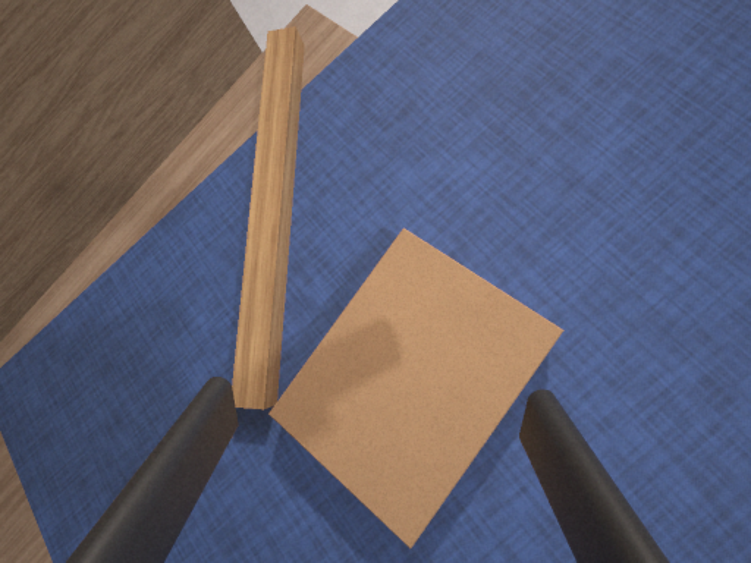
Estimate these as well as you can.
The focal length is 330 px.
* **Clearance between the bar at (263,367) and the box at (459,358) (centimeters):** 0.7
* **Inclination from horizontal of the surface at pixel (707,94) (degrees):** 0
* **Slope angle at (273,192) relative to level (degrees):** 1
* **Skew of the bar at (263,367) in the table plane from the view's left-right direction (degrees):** 88
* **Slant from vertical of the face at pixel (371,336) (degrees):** 90
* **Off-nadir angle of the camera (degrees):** 15
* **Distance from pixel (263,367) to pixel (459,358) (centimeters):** 12.7
